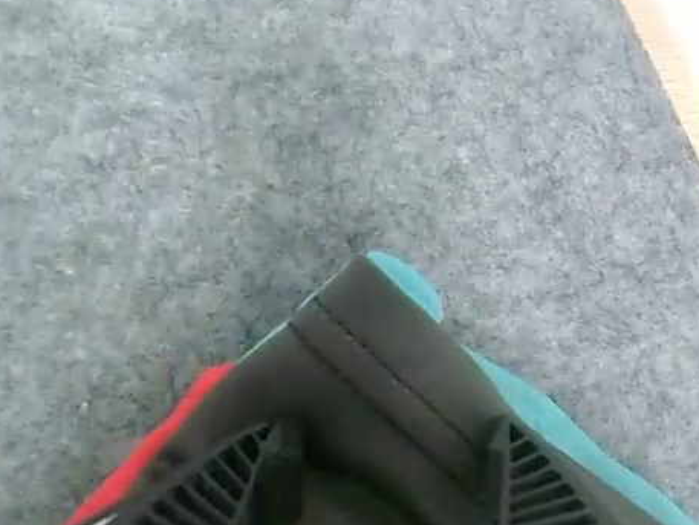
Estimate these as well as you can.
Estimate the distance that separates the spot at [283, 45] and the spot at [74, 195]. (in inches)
2.8 inches
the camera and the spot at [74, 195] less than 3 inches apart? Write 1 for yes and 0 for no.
0
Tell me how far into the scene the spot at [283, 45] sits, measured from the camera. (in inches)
7.4 inches
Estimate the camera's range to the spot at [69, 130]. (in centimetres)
15.8 centimetres
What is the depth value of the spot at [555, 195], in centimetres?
21.0 centimetres
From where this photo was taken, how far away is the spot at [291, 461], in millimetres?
110 millimetres
